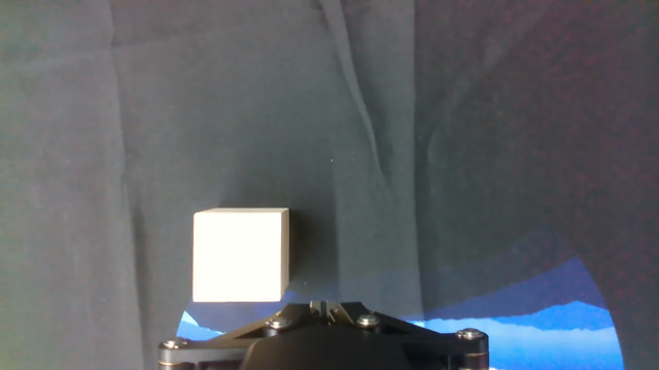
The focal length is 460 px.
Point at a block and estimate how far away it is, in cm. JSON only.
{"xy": [239, 234], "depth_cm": 31.1}
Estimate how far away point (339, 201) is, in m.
0.369
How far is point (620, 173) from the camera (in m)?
0.367
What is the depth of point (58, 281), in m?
0.369
